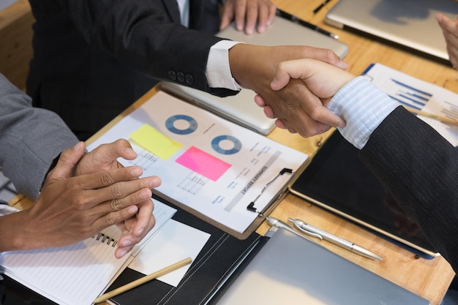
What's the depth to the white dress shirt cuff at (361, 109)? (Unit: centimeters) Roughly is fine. The white dress shirt cuff at (361, 109) sits about 102 centimeters away.
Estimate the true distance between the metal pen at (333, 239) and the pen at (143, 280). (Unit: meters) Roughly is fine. Roughly 0.25 meters in a straight line.
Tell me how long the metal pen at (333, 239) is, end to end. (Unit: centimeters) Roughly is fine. It measures roughly 13 centimeters.
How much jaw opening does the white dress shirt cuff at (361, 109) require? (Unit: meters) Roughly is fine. Around 0.08 meters across.
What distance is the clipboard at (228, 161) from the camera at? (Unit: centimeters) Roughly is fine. I'd say 114 centimeters.
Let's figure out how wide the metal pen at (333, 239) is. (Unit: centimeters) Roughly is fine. roughly 1 centimeter
